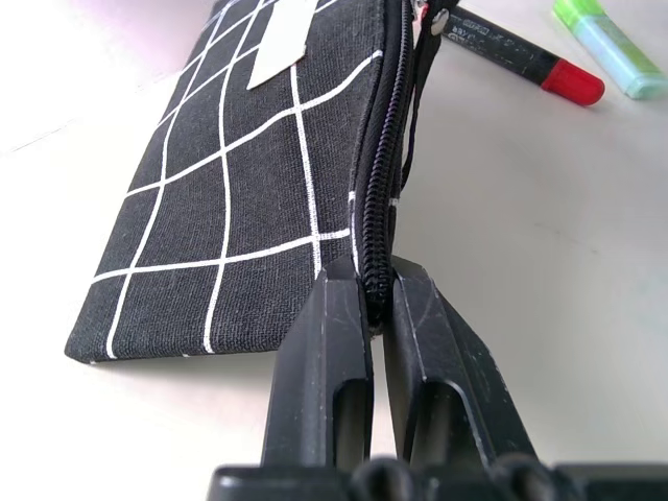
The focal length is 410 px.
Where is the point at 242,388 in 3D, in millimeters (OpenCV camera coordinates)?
(-33, 49, 147)

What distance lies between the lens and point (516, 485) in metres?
0.046

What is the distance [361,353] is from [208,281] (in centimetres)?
8.5

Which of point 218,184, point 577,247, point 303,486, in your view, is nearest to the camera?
point 303,486

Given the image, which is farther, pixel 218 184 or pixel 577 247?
pixel 577 247

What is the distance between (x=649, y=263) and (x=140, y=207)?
0.226m

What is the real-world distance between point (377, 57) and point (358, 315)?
0.258 feet

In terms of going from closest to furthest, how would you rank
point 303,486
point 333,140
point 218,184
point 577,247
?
point 303,486 → point 333,140 → point 218,184 → point 577,247

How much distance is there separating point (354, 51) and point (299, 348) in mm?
96

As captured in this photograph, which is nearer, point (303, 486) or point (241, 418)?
point (303, 486)

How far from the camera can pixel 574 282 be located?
0.576ft

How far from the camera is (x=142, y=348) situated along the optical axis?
0.134 m

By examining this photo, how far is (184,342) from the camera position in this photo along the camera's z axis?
12.9 centimetres

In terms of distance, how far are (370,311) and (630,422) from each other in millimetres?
125

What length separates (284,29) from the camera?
16.4 cm

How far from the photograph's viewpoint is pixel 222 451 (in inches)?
5.34

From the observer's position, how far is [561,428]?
140 millimetres

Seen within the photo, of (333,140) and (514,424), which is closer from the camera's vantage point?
(514,424)

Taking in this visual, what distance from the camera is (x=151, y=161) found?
184 millimetres

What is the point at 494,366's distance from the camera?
6.5 cm

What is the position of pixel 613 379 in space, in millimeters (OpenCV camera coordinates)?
(104, 48, 153)

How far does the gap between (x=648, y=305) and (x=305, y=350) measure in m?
0.177

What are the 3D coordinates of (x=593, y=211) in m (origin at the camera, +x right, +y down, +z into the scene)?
(0.126, -0.020, 0.200)
